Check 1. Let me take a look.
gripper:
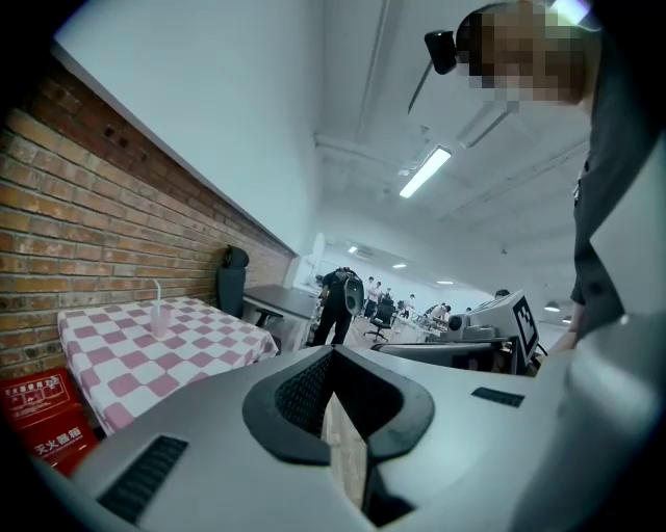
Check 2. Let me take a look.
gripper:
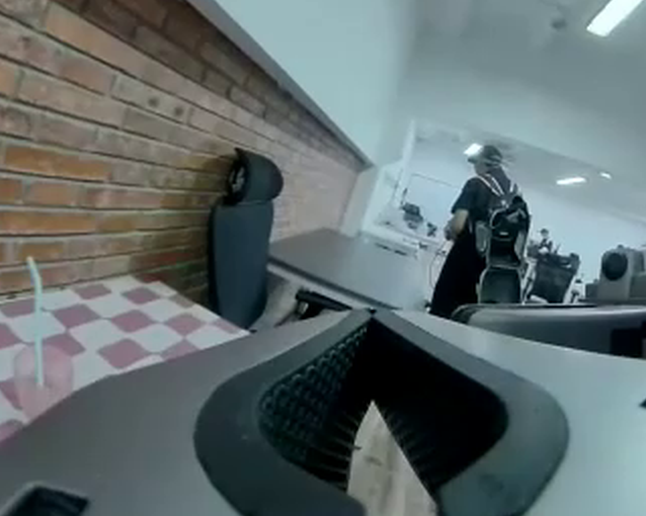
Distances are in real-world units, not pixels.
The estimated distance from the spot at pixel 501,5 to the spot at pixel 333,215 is 8.0 feet.
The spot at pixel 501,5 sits 5.6 feet from the camera.
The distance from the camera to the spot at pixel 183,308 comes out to 2.5 feet.
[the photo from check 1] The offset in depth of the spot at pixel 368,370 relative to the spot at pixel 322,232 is -10.9 feet.
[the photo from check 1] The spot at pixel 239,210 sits 3.3 feet from the camera.
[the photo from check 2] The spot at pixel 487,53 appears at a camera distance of 7.7 feet.
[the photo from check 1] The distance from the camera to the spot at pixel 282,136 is 3.4 feet.
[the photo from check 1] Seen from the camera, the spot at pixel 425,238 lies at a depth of 11.1 feet.
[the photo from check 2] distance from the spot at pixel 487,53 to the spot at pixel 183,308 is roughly 11.0 feet
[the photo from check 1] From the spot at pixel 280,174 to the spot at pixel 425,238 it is 11.2 feet.
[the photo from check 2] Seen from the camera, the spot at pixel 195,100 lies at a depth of 2.4 feet.
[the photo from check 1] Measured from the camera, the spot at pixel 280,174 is 4.2 feet away.
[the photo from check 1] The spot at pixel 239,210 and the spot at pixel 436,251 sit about 13.1 feet from each other.
